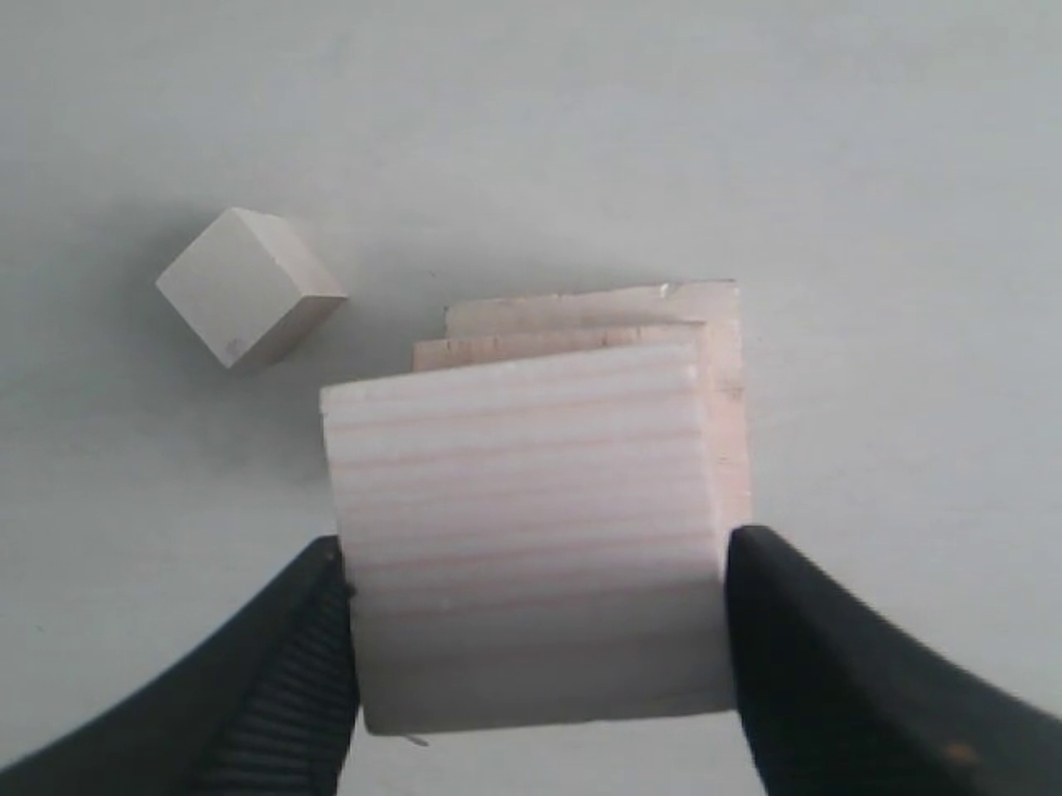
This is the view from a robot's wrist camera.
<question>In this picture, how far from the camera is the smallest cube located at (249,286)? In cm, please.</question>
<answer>28.2</answer>
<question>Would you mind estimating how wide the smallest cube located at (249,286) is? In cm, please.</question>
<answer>5.2</answer>
